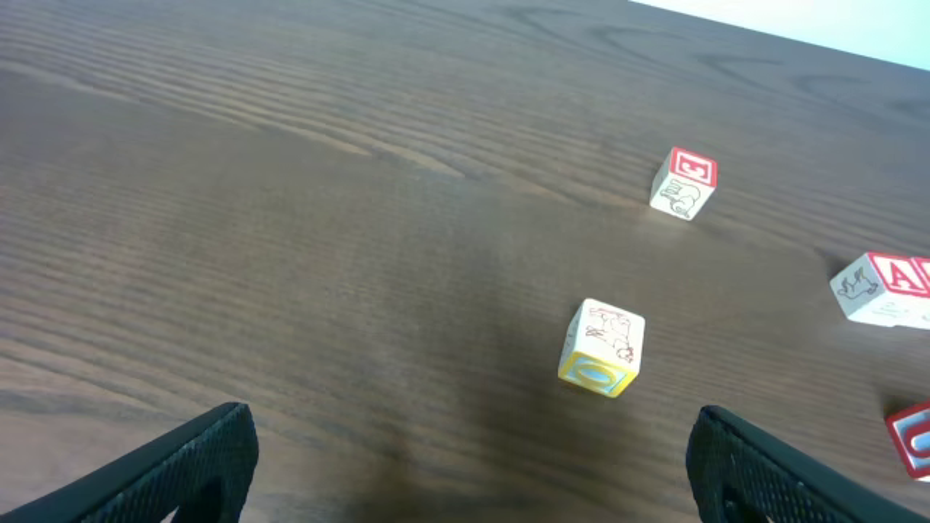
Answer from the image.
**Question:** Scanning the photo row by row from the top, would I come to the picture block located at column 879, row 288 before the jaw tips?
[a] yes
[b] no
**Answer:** a

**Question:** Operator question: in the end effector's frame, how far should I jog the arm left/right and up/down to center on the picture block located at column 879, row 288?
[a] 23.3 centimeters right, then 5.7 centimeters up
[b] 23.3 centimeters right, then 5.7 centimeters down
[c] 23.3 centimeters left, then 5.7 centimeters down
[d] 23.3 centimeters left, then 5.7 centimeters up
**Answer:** b

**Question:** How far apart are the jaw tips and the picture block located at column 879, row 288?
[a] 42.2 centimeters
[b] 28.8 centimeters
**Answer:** b

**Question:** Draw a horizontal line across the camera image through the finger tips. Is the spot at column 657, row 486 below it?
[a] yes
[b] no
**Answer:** a

